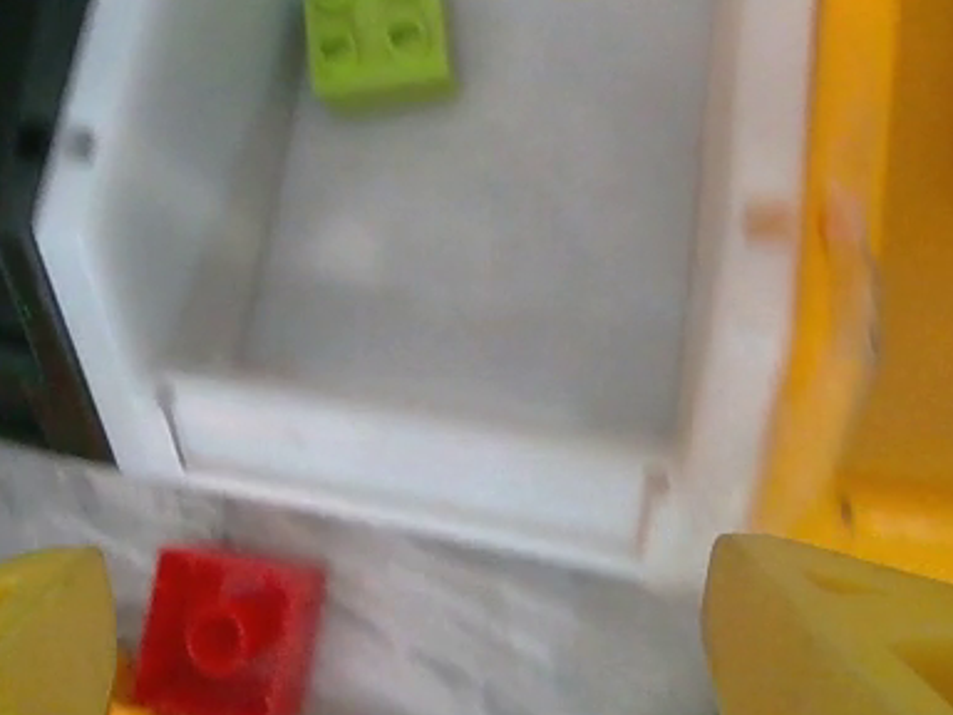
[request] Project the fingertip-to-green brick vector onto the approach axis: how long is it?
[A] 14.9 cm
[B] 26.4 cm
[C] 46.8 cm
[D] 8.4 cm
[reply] A
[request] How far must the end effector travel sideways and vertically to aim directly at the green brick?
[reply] 0.5 cm to the left, 1.8 cm up
